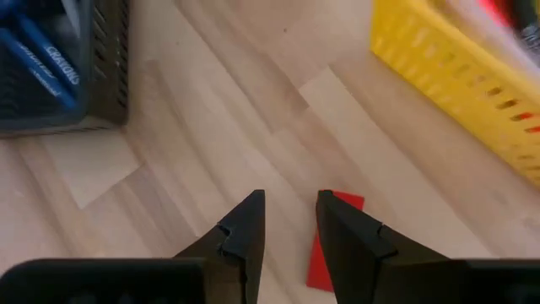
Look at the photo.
<question>If the red eraser near (319, 281) were knocked directly away from the blue pen near (18, 47), would it slide toward the left or right edge of the picture?</question>
<answer>right</answer>
<question>If I poke the left side of the red eraser near (319, 281), as seen in the image, does it move closer to the blue pen near (18, 47)?</question>
<answer>no</answer>
